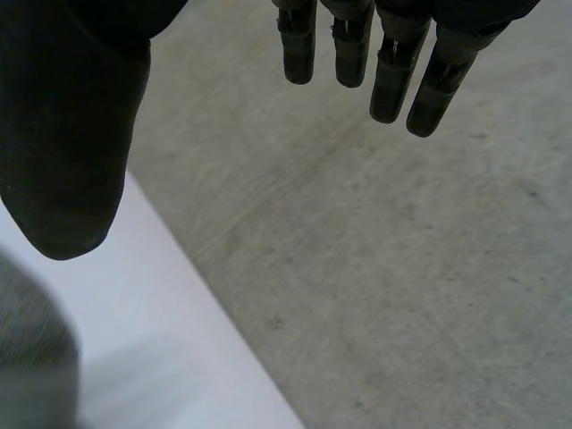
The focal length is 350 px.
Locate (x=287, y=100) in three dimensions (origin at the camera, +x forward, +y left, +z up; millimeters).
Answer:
(719, -9, 227)

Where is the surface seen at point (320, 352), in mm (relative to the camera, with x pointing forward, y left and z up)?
(648, -69, -260)

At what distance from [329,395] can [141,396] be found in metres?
0.362

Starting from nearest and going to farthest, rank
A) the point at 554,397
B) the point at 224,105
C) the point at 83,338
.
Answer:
1. the point at 83,338
2. the point at 554,397
3. the point at 224,105

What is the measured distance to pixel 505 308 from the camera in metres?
0.575

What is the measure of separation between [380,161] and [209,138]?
360 mm

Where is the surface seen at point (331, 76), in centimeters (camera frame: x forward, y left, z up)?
(69.8, -9.6, 26.9)

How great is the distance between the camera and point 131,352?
43.1 centimetres

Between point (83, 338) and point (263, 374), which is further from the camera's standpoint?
point (263, 374)

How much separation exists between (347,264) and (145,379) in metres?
0.382

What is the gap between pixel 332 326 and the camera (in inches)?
25.51

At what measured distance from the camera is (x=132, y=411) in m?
0.378

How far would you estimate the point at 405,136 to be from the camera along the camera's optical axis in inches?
25.56

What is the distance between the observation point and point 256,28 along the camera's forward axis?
755mm

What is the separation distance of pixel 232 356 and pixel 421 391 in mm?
329

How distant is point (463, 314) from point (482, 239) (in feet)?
0.431

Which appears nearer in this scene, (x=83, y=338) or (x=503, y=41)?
(x=83, y=338)

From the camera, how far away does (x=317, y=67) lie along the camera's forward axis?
0.708 metres

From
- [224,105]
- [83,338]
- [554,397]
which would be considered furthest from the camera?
[224,105]

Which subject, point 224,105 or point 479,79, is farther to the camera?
point 224,105

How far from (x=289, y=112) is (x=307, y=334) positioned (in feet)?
1.435

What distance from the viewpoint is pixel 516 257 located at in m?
0.579

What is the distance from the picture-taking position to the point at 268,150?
28.30 inches
